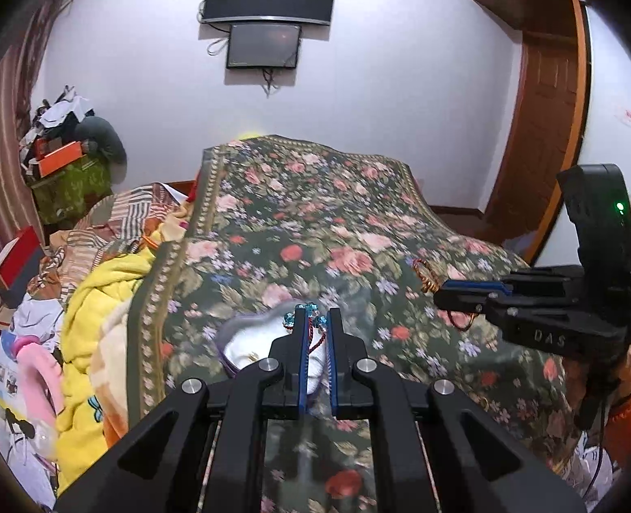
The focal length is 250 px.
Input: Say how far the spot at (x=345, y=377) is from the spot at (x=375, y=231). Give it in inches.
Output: Approx. 14.3 inches.
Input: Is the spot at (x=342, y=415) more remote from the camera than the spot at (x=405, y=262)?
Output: No.
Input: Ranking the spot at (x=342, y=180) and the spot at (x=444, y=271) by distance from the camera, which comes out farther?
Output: The spot at (x=342, y=180).
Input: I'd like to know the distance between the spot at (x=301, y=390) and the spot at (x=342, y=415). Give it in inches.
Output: Approx. 0.6 inches.
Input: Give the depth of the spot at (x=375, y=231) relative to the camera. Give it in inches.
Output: Approx. 16.5 inches.
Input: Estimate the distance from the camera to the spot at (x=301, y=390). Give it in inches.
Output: Approx. 2.8 inches.
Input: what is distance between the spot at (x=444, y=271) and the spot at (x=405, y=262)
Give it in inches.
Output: Approx. 2.5 inches.
